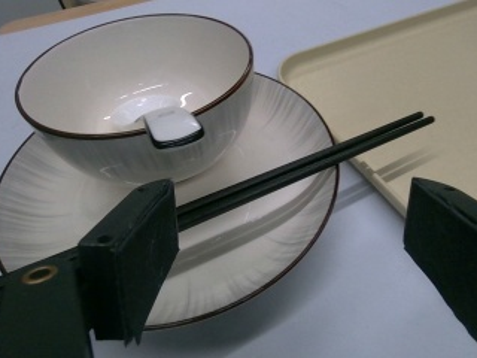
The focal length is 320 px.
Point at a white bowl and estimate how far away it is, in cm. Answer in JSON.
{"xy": [142, 63], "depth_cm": 20.5}
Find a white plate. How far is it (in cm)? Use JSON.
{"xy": [243, 248], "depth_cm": 16.7}
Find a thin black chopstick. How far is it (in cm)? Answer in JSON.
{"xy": [225, 199], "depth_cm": 14.9}
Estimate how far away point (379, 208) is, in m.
0.187
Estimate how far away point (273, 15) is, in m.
0.348
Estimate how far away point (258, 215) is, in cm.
18.0
